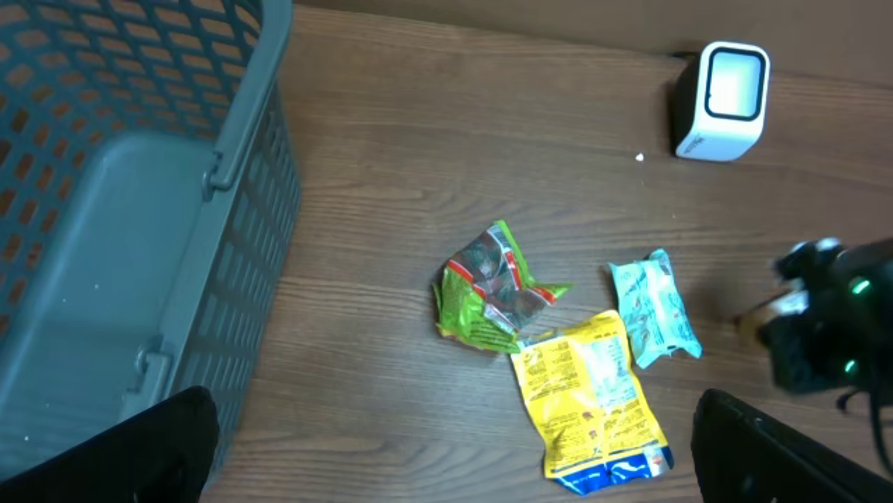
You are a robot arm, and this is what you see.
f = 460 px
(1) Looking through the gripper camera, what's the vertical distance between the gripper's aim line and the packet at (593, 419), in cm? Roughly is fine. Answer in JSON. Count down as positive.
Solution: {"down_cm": 30}
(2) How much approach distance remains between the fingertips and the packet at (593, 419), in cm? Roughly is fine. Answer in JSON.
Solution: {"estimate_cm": 28}
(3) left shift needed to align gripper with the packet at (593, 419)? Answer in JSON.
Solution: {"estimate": false}
